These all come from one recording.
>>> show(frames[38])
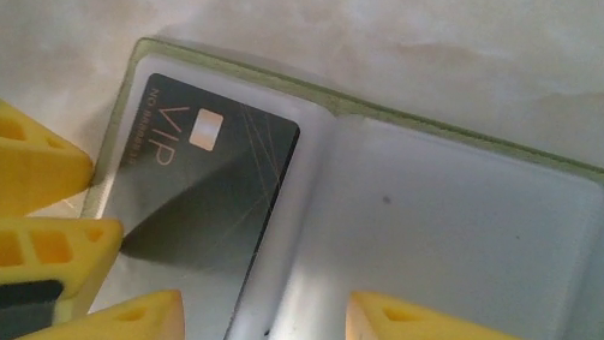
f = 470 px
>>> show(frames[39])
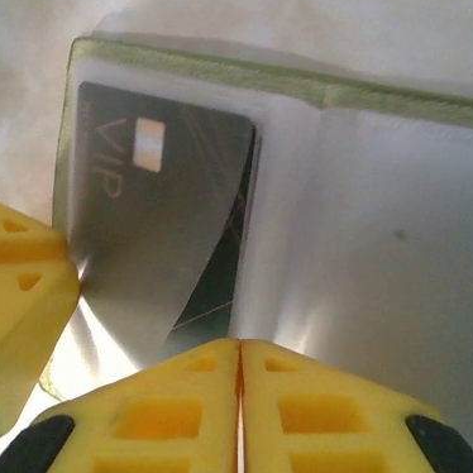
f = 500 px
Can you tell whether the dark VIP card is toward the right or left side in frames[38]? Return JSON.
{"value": "left"}
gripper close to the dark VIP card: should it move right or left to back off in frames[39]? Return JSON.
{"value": "right"}
